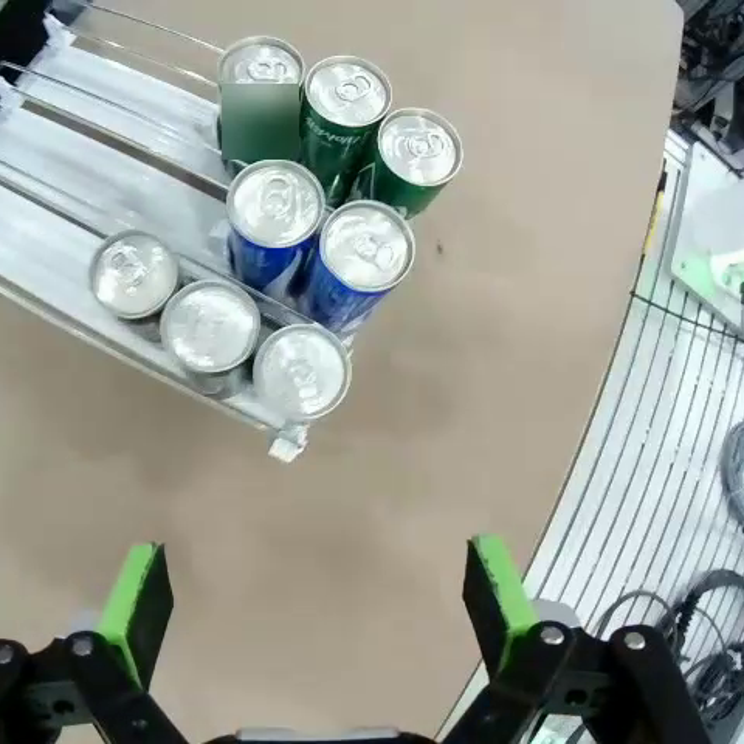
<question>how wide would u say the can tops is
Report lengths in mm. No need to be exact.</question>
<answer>50 millimeters.</answer>
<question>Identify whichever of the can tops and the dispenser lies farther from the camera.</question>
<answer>The dispenser.</answer>
